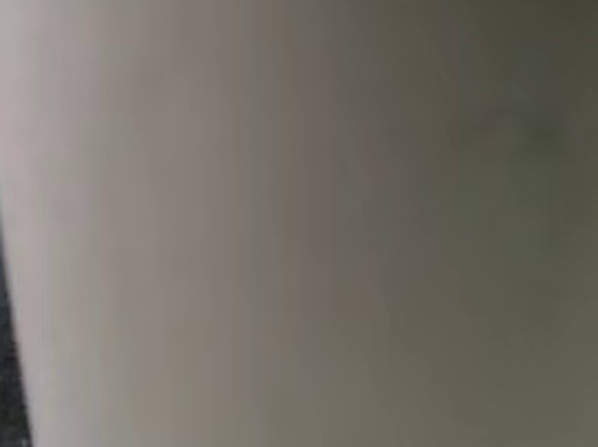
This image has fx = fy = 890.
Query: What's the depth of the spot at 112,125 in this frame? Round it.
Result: about 2 in
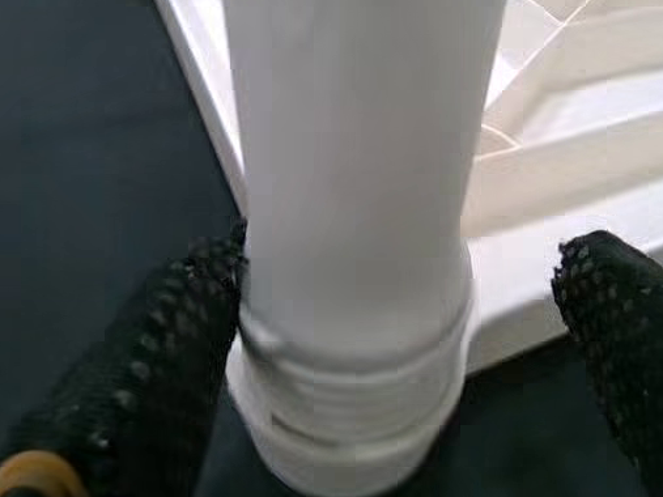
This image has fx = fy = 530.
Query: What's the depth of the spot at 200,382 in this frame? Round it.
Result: about 3 in
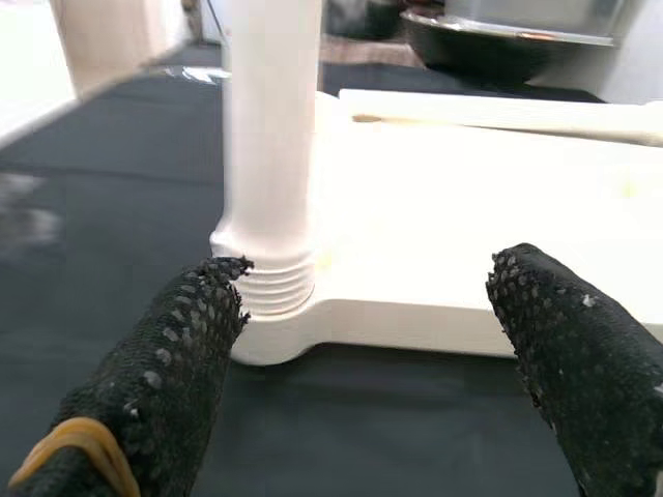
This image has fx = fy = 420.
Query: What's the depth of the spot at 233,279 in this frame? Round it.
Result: about 4 in
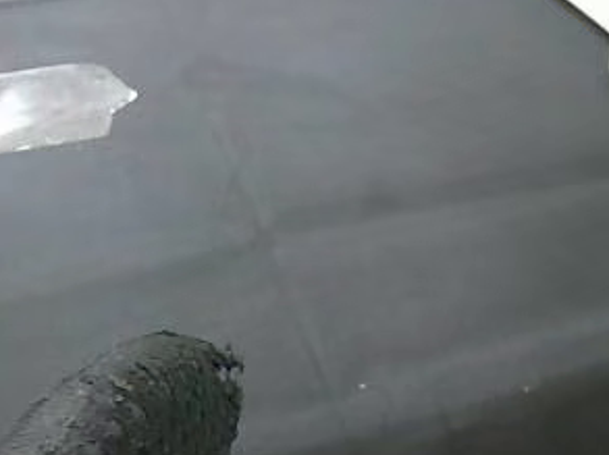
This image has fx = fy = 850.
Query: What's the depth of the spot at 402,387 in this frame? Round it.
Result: about 7 in
